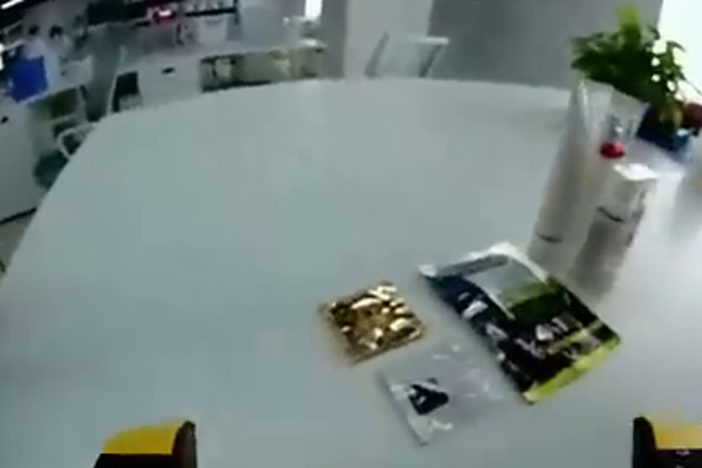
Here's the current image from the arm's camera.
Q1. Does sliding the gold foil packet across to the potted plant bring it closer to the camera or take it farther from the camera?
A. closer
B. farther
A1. B. farther

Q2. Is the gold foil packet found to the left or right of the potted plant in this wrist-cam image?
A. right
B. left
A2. B. left

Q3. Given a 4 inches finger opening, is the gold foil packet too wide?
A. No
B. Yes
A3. A. No

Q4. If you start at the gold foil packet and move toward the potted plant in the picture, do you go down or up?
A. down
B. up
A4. B. up

